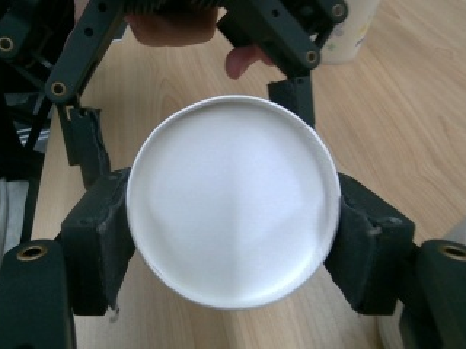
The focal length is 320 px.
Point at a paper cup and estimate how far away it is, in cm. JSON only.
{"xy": [233, 192], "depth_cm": 7.8}
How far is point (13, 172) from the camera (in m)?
0.319
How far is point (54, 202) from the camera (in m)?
0.267
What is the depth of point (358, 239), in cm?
7.1
